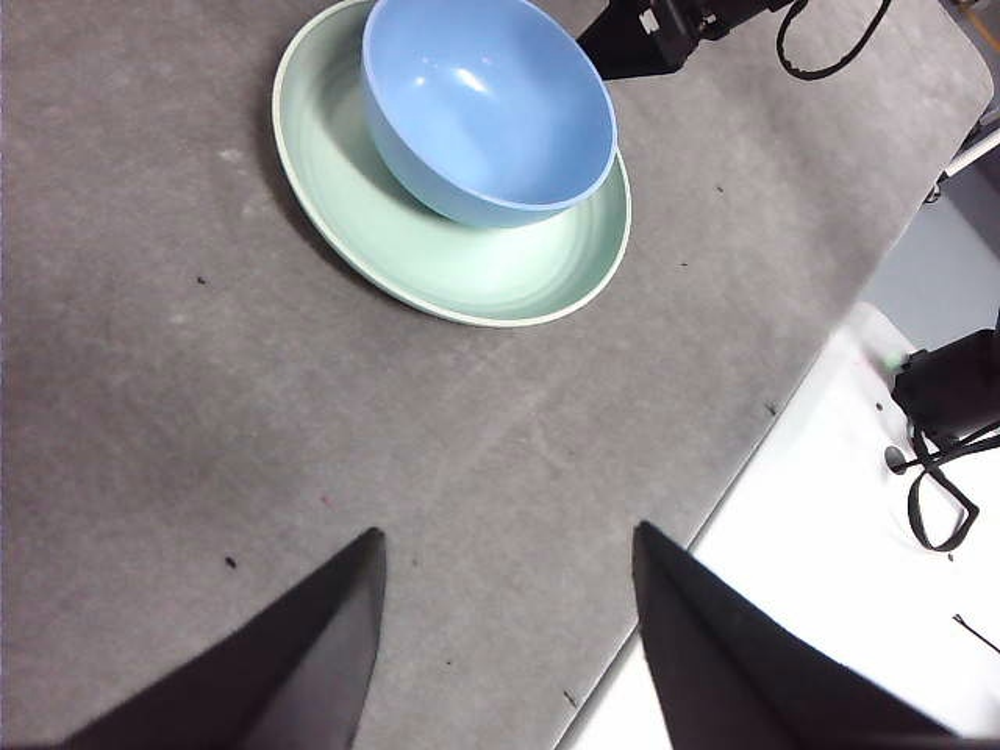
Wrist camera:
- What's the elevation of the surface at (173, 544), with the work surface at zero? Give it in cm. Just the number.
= 0.0
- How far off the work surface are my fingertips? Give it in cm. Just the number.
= 19.2
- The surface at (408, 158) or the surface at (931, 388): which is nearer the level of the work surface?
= surface at (931, 388)
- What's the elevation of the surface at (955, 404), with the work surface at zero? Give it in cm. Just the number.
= 3.4
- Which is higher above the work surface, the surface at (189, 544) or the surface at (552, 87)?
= surface at (552, 87)
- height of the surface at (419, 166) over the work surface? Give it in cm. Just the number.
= 4.8
